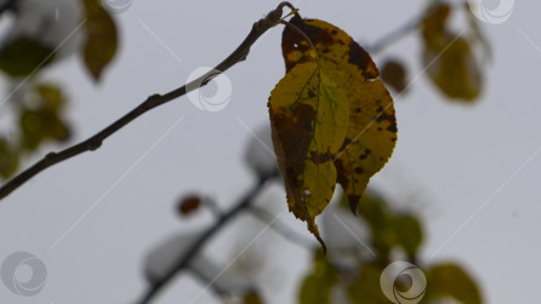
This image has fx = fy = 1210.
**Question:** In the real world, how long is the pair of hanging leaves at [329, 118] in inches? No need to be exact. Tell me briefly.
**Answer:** I'd guess 3 inches.

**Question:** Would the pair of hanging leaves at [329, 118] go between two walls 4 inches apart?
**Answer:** yes

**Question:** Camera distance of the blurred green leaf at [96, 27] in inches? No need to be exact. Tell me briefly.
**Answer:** The camera is 28 inches from the blurred green leaf at [96, 27].

